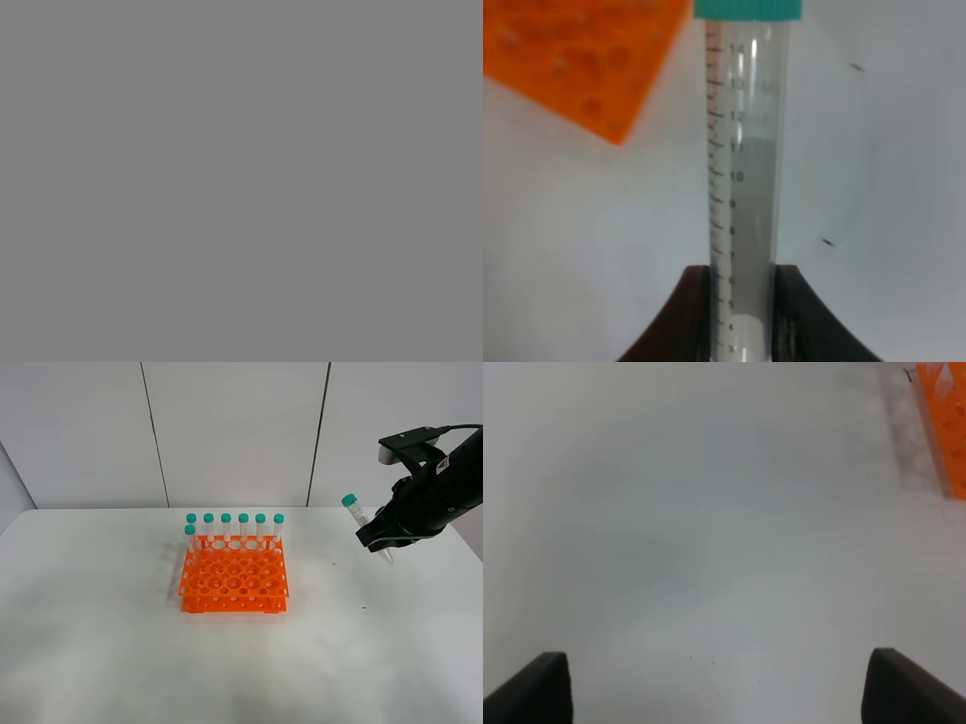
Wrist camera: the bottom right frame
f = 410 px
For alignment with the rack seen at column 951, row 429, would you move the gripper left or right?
Right
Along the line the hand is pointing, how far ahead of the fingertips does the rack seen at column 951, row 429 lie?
About 9 inches
